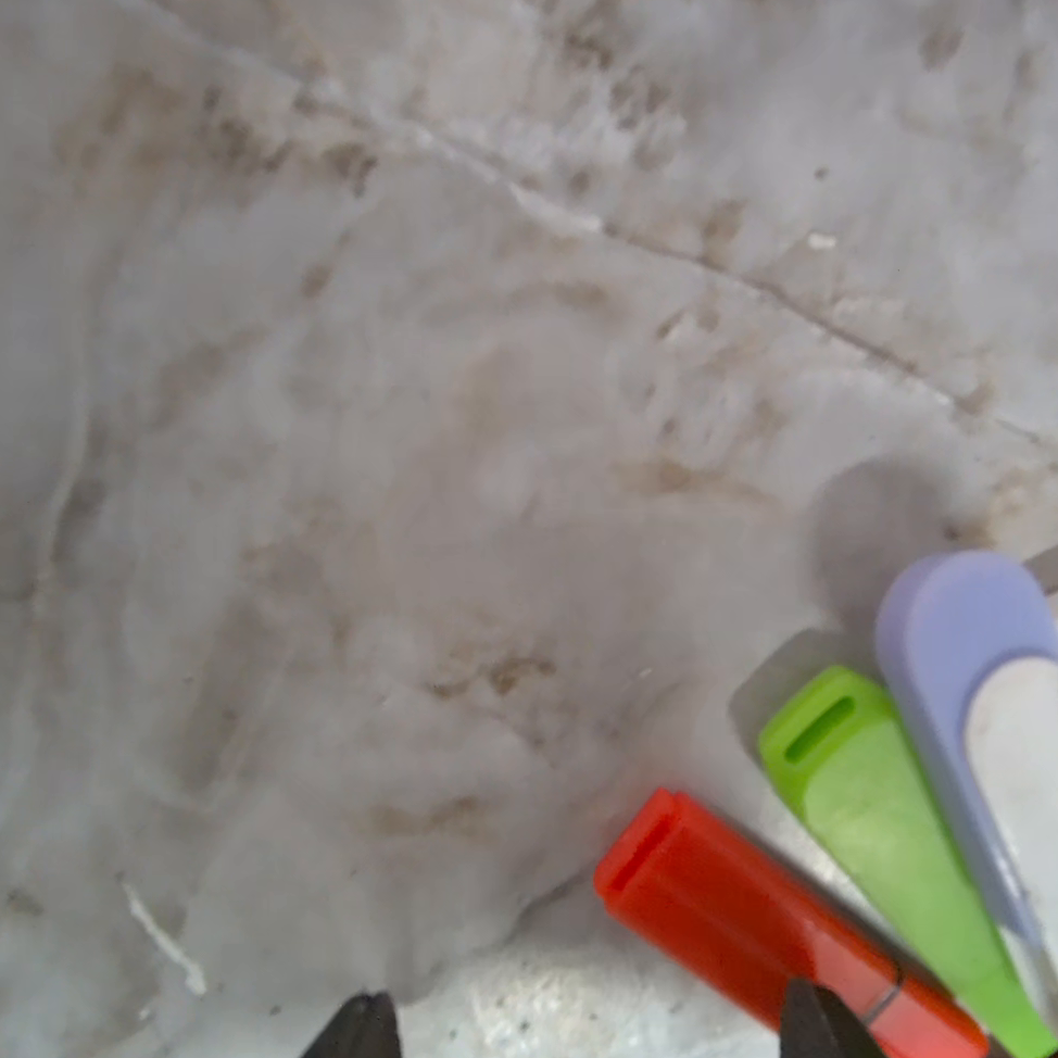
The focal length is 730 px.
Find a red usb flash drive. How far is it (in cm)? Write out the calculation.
Pixel: (687, 879)
Endpoints: (751, 1014), (832, 905)
Apparent span = sqrt((832 - 751)**2 + (1014 - 905)**2) = 136 px
Physical span ~ 1.7 cm
Distance = focal length * physical span / apparent span = 730 * 1.7 / 136 = 9.1 cm
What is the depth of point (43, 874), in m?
0.089
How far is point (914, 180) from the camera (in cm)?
7.7
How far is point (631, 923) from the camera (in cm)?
9.0
